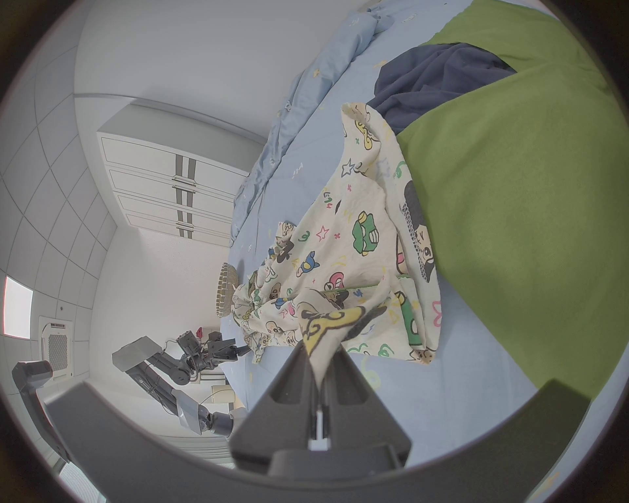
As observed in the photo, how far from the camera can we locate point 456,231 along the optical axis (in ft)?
0.267

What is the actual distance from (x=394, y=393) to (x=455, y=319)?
86mm

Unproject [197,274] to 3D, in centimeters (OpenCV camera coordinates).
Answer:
(-196.6, 37.7, 252.0)

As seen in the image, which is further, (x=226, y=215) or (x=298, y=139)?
(x=226, y=215)

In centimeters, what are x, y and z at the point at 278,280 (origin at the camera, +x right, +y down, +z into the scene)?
(-6.5, 5.3, 30.9)

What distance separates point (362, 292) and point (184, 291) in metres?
3.342

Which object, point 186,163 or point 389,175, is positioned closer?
point 389,175

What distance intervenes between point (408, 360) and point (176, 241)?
3060mm

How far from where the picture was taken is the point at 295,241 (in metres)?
0.276

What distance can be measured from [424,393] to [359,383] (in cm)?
10.5

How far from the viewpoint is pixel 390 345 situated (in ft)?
0.407

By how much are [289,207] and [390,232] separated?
0.330 m

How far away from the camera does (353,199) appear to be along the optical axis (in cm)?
16.1

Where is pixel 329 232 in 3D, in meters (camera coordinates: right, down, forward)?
(0.021, -0.026, 0.224)

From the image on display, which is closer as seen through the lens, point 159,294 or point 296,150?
point 296,150

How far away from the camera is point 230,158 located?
1241 mm

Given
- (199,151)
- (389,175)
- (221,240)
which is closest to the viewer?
(389,175)

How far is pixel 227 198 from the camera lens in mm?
1549

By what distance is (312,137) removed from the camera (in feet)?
1.331

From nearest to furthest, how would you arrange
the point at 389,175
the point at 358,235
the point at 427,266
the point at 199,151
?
the point at 427,266
the point at 389,175
the point at 358,235
the point at 199,151

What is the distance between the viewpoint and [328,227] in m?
0.246

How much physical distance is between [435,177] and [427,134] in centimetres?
3.6

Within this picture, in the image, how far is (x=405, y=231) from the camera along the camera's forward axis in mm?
115
